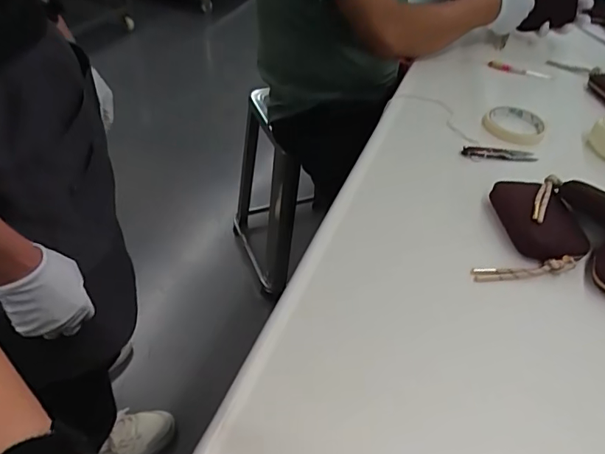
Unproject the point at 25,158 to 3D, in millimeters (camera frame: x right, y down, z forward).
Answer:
(-282, -70, 513)

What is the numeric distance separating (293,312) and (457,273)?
0.20 meters

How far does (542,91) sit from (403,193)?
1.546 ft

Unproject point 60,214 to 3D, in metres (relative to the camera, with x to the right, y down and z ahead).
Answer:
(-0.291, -0.016, 0.603)

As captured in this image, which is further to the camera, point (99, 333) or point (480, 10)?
point (480, 10)

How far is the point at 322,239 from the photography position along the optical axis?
20.39 inches

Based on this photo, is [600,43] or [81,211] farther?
[600,43]

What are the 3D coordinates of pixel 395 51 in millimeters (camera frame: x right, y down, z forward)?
(171, -321, 892)

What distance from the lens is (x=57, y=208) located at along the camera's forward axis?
1.950 feet

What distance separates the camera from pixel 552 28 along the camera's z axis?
960 millimetres

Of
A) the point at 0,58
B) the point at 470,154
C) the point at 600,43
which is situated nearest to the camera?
the point at 0,58

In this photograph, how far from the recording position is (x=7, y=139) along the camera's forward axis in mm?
507

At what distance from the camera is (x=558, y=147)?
67.8 centimetres

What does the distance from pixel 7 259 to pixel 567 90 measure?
879 mm

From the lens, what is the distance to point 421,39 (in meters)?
0.88

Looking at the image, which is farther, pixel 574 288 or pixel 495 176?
pixel 495 176

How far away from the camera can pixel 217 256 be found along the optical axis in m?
1.80

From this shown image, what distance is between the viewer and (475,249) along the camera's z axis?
1.796 ft

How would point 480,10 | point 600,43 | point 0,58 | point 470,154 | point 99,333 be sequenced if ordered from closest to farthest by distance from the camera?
point 0,58, point 470,154, point 99,333, point 480,10, point 600,43

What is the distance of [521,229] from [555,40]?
25.07 inches

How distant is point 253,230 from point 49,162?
49.03 inches

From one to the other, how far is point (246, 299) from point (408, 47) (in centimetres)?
100.8

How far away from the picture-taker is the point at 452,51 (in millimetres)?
940
